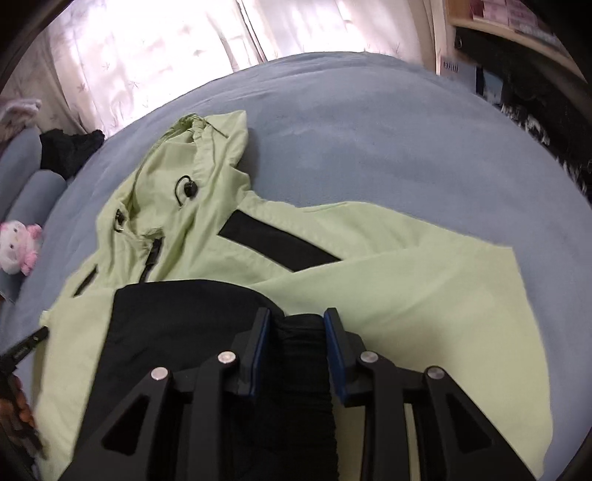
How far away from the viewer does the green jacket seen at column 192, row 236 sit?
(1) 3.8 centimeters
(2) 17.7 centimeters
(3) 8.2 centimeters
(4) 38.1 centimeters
2
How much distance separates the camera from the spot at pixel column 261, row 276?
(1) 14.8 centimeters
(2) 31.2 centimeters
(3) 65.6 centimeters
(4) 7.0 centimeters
1
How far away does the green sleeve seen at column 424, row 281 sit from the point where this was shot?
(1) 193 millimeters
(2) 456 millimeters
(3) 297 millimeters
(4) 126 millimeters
4
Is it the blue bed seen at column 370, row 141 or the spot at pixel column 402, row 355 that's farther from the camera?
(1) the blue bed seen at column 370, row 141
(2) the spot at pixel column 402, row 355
1
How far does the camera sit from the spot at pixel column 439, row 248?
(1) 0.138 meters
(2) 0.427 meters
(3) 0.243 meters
1
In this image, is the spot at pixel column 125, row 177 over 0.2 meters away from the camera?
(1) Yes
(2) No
1
